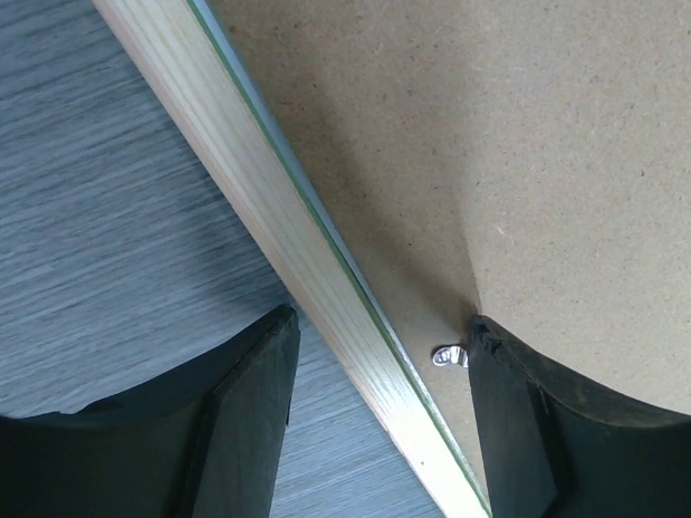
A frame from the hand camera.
Q: How far does the camera sit from the spot at pixel (161, 270)?
A: 0.140 m.
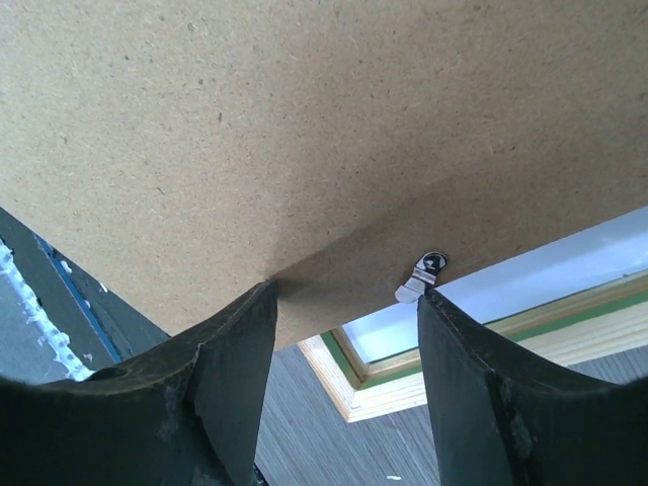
Q: How far does the camera sit from the spot at pixel (570, 156)?
A: 0.103 m.
